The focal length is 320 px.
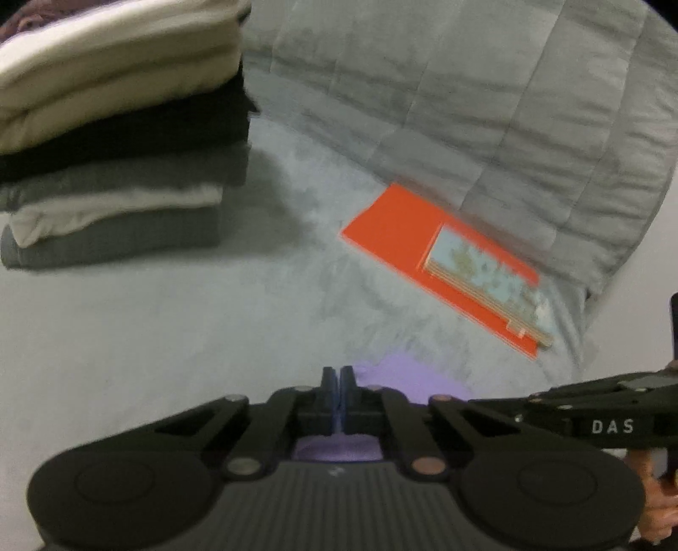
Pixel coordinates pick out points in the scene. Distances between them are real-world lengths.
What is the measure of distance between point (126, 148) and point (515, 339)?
359 millimetres

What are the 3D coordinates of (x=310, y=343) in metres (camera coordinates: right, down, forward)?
(-0.017, 0.030, 0.208)

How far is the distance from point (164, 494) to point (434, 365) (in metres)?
0.210

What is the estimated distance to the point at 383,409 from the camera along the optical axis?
0.095 metres

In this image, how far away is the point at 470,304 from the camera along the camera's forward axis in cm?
29.2

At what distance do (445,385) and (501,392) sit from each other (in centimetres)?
6.0

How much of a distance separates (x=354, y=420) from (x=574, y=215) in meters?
0.440

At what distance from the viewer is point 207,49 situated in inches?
5.36

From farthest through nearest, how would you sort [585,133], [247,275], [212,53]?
[585,133] → [247,275] → [212,53]

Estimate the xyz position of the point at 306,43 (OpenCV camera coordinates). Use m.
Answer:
(-0.051, -0.432, 0.408)

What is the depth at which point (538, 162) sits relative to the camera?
34.2 centimetres

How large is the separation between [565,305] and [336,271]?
32.0 cm

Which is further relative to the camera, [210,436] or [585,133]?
[585,133]

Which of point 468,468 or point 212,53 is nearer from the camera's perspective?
point 468,468

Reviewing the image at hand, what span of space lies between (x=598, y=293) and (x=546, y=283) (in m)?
0.117

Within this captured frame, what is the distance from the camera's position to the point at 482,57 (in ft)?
1.023

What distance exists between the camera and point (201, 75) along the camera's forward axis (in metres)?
0.151

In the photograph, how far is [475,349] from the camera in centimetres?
25.3

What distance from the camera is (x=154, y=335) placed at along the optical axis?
0.173m

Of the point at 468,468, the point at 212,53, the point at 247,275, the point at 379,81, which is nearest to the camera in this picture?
the point at 468,468

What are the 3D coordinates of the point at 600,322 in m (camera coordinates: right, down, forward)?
(0.520, 0.048, 0.463)

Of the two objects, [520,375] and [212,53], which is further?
[520,375]

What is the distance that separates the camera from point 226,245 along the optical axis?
0.820 feet
